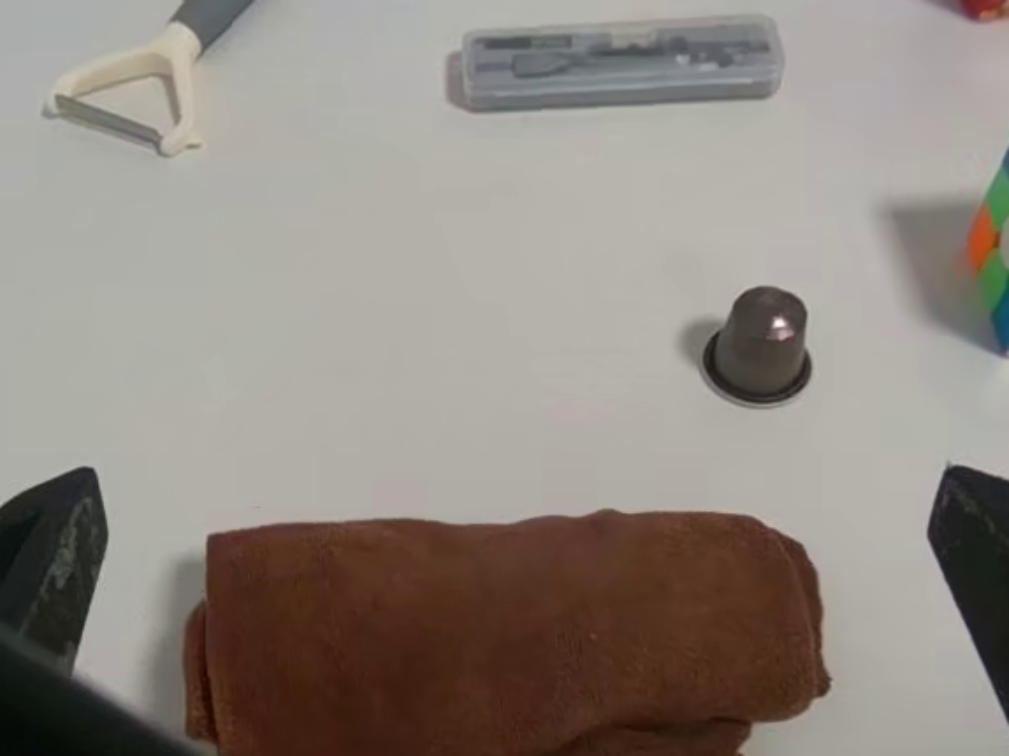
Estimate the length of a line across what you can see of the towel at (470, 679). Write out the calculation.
True size ≈ 16.4 cm
Endpoints: (184, 692), (825, 665)
Size in pixels = √((825 - 184)² + (692 - 665)²) = 642 px
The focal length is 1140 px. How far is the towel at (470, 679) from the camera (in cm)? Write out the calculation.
Depth = focal length · true size / size in pixels = 1140 · 16.4 / 642 = 29.1 cm
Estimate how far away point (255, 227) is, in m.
0.43
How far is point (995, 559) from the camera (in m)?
0.11
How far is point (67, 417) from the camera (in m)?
0.39
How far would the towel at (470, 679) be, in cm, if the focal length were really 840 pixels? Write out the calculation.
Depth = focal length · true size / size in pixels = 840 · 16.4 / 642 = 21.5 cm
